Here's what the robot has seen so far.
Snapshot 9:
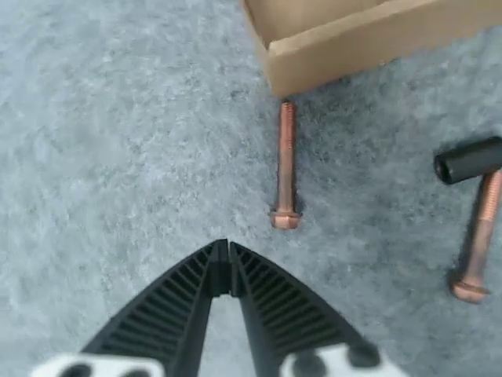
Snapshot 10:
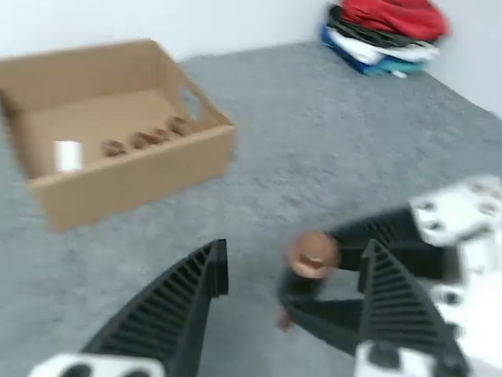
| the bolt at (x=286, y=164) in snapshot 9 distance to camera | 20.9 centimeters |
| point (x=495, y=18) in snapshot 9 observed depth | 19.2 centimeters |
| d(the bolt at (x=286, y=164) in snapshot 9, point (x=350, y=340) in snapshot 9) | 13.9 centimeters |
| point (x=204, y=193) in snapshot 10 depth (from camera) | 37.9 centimeters |
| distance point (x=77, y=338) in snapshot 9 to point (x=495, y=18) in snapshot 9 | 31.4 centimeters |
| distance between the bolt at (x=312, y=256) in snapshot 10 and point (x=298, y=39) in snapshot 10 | 63.2 centimeters |
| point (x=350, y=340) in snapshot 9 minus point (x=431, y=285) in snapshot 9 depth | -12.8 centimeters |
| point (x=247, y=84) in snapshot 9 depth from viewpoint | 22.3 centimeters |
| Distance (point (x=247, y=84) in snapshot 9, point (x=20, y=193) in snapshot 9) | 16.8 centimeters |
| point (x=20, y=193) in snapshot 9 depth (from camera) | 23.8 centimeters |
